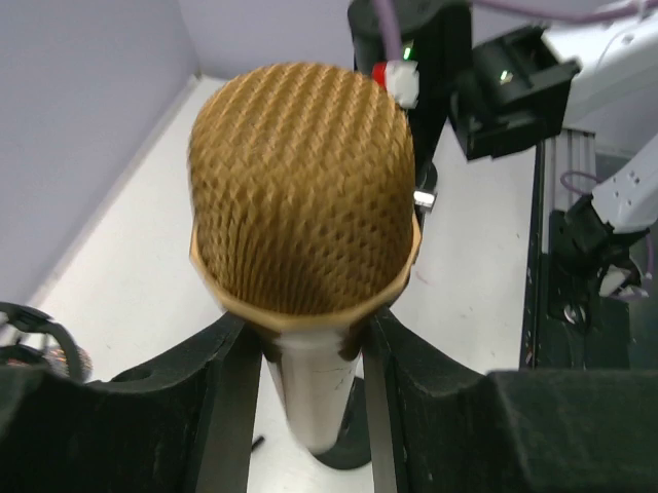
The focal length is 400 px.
the surface at x=386, y=265-the surface at x=509, y=280 closer to camera:
the surface at x=386, y=265
the surface at x=341, y=315-the surface at x=45, y=88 closer to camera:
the surface at x=341, y=315
the surface at x=241, y=348-the surface at x=350, y=461 closer to camera:
the surface at x=241, y=348
the surface at x=597, y=255 depth from viewpoint:
54 centimeters
